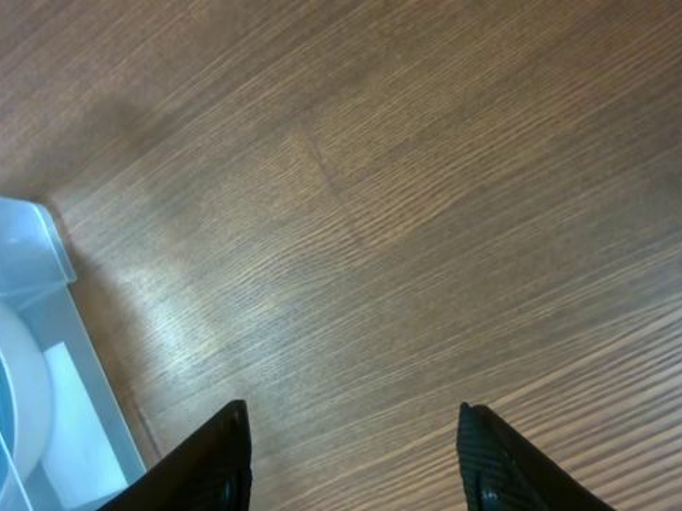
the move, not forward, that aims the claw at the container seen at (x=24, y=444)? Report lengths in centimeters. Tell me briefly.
22.9 cm left and 17.2 cm down, roughly.
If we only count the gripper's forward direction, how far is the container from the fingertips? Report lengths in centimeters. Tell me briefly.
15.1 cm or so.
